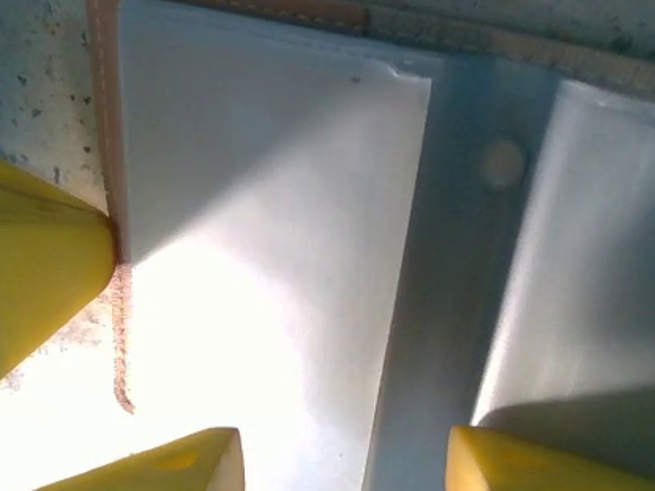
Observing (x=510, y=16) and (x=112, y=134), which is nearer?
(x=510, y=16)

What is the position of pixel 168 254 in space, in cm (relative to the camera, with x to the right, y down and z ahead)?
(-3.2, 0.2, 12.4)

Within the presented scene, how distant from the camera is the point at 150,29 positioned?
0.347 feet

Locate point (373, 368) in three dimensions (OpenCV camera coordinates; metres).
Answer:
(0.008, 0.020, 0.102)

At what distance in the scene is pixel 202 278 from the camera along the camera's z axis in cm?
12.0

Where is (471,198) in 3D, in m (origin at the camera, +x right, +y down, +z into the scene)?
(0.019, -0.006, 0.083)

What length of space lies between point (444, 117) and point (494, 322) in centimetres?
2.9

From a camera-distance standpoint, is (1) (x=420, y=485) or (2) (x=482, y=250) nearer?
(2) (x=482, y=250)

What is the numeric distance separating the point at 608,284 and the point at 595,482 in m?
0.023

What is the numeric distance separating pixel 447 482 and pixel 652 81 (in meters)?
0.063

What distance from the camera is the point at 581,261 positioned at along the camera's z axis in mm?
76

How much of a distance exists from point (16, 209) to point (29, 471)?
0.470 feet

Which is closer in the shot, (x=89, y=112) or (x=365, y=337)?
(x=365, y=337)

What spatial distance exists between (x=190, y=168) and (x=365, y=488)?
0.066 metres

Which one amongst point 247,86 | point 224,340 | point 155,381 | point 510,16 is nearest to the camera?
point 510,16

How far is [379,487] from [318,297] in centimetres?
3.7

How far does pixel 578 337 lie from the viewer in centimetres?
7.9

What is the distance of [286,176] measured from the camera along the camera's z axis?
0.098 metres

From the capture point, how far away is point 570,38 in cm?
7.2

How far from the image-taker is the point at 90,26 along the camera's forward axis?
0.118 m

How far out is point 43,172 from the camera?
145mm

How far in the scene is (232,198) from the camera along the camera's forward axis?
0.107 metres

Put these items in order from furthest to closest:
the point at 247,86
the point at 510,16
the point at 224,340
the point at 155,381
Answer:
the point at 155,381
the point at 224,340
the point at 247,86
the point at 510,16
